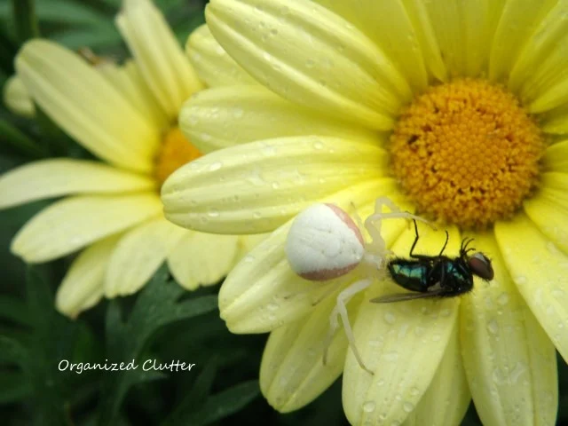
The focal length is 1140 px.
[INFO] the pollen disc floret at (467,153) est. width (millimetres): 13
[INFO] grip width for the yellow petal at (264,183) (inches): 0.3
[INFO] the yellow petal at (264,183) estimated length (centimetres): 1.9
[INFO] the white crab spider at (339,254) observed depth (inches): 3.7
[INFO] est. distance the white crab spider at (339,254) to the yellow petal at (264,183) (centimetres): 0.9
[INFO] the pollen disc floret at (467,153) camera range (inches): 4.1
